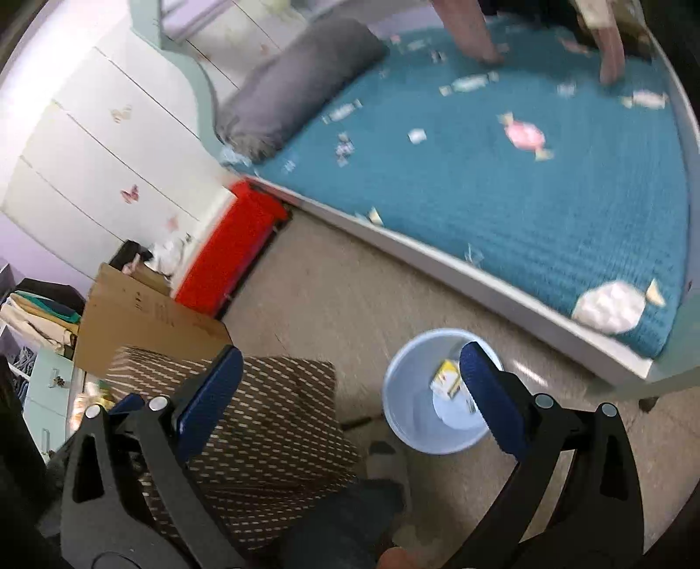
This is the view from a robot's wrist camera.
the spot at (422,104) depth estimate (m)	0.61
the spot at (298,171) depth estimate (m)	0.82
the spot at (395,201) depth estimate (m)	0.50
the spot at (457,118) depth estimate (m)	0.51
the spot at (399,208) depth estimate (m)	0.49
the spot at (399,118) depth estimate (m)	0.64
